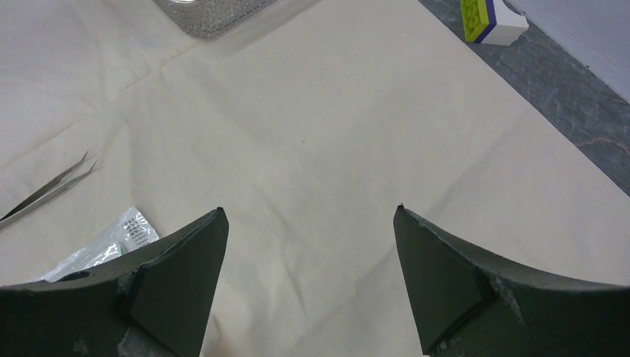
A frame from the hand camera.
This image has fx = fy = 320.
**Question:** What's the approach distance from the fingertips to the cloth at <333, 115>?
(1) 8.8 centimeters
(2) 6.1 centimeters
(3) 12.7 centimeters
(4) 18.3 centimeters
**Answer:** (4)

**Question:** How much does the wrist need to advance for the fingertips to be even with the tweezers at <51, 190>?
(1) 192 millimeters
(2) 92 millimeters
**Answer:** (2)

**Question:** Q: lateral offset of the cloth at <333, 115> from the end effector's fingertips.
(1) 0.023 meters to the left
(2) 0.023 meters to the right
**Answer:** (2)

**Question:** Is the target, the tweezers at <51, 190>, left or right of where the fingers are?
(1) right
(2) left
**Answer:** (2)

